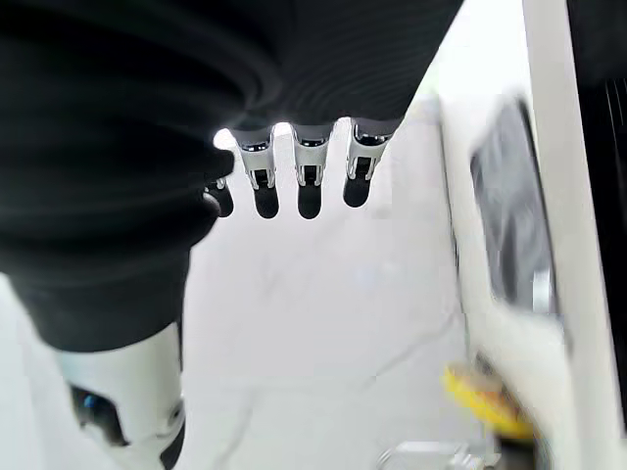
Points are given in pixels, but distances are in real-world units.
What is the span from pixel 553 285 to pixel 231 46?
1.334 ft

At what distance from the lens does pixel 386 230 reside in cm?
83.9

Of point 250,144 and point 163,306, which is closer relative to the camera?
point 163,306

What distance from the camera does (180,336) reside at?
76 mm

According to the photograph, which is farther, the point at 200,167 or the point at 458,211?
the point at 458,211

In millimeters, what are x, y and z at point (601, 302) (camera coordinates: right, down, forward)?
(291, 50, 295)

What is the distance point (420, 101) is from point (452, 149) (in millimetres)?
170

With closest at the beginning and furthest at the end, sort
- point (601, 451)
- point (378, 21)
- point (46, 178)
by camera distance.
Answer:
1. point (46, 178)
2. point (378, 21)
3. point (601, 451)

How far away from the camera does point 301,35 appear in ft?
0.205

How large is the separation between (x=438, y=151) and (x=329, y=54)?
0.831 metres

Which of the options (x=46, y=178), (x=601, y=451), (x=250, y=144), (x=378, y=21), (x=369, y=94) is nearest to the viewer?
(x=46, y=178)

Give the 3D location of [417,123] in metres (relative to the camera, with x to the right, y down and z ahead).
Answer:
(0.312, -0.329, 0.808)

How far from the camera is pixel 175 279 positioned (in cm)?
6.4

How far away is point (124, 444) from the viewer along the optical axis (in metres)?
0.070

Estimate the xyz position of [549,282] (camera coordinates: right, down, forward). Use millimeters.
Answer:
(279, 36, 344)

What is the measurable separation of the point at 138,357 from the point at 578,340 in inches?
15.69

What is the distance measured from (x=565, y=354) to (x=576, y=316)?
1.79 inches

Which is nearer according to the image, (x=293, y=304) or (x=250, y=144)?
(x=250, y=144)

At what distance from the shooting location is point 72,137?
4.4cm

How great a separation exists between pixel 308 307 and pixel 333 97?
0.823m

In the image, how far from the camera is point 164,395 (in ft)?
0.232

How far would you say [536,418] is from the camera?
1.393ft

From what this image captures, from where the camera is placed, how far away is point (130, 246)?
0.053 metres
